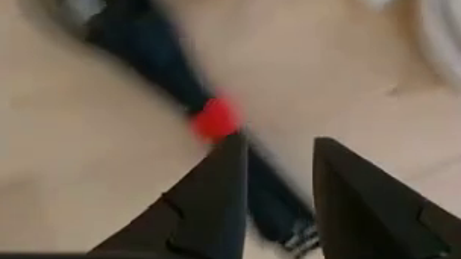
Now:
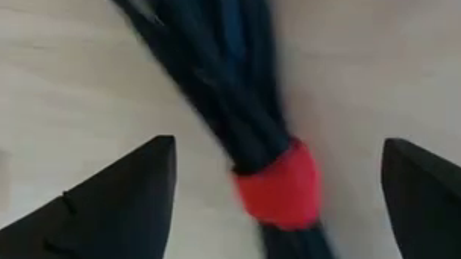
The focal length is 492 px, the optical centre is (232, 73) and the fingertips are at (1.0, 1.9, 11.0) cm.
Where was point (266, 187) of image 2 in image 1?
[207, 123]
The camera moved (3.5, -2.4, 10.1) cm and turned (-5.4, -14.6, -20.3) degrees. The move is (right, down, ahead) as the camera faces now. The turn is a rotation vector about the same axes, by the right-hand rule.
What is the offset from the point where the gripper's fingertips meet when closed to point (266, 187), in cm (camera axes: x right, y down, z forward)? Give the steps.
Match in image 1: (207, 123)
Lens distortion: small
Corrected for the turn = (207, 123) rotated by (5.4, 14.6, 20.3) degrees = (323, 88)
Parallax in y = 88 - 187 = -99 px
Pixels from centre = 88 - 73 = 15 px
Depth = (focal length * move down - pixels from centre * move ahead) / parallax = (492 * (-2.4) - 15 * 10.1) / (-99) = (-1180.8 - 151.5) / (-99) = -1332.3 / (-99) = 13.5 cm
Right of the camera = (x - centre x) * depth / focal length = (266 - 232) * 13.5 / 492 = 0.9 cm
Down from the camera = (y - centre y) * depth / focal length = (187 - 73) * 13.5 / 492 = 3.1 cm
From the fingertips = (right, down, depth) - fingertips = (0.9, 3.1, 13.5) - (1.0, 1.9, 11.0) = (-0.1, 1.2, 2.5) cm
Between the fingers? no
